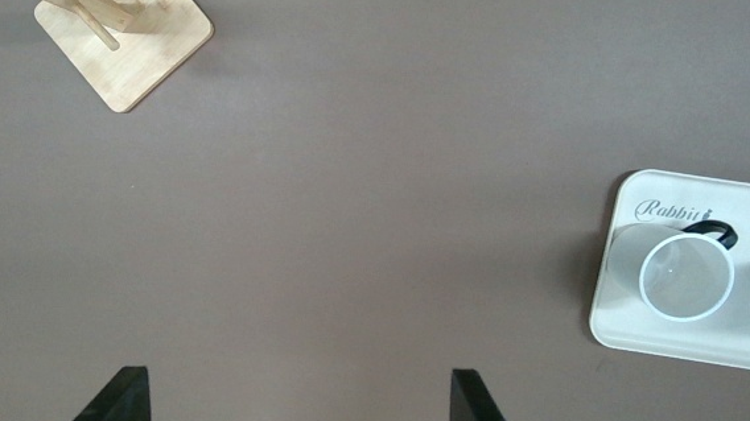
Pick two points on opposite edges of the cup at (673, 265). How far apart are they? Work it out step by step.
True size ~ 9.8 cm
Edges: (673, 228), (673, 320)
Size in the image = 320 - 228 = 92 px
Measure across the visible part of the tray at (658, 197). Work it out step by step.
True size ~ 22.2 cm
Edges: (667, 355), (694, 175)
Size in the image = sqrt((694 - 667)**2 + (355 - 175)**2) = 182 px
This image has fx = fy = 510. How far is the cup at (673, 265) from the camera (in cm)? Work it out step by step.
Distance from the camera = focal length * true size / size in the image = 510 * 9.8 / 92 = 54.3 cm
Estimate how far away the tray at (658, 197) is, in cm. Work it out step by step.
Distance from the camera = focal length * true size / size in the image = 510 * 22.2 / 182 = 62.2 cm
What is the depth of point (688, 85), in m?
0.584
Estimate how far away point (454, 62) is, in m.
0.596
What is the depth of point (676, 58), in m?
0.581
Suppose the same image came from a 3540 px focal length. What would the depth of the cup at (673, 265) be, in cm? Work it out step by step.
Distance from the camera = focal length * true size / size in the image = 3540 * 9.8 / 92 = 377.1 cm
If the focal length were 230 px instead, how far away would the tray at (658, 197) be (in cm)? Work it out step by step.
Distance from the camera = focal length * true size / size in the image = 230 * 22.2 / 182 = 28.1 cm
